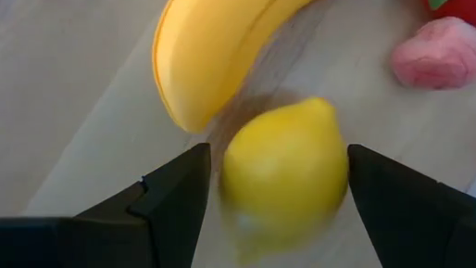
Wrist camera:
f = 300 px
Q1. Check whether the width of the lemon is under 0.02 m.
1. No 2. Yes
A1. 1.

Q2. Find the depth of the lemon.
1. 0.051 m 2. 0.093 m 3. 0.169 m
A2. 2.

Q3. What distance separates the banana from the camera?
1. 0.092 m 2. 0.136 m 3. 0.043 m 4. 0.063 m
A3. 1.

